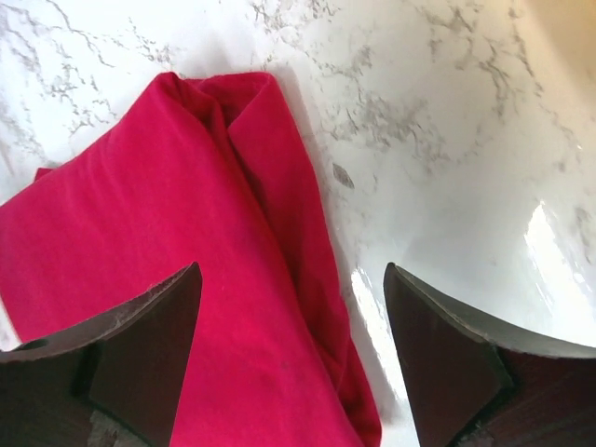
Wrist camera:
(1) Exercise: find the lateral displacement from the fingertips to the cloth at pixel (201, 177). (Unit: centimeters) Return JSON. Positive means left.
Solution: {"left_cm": 4}
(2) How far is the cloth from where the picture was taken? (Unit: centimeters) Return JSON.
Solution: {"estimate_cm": 16}
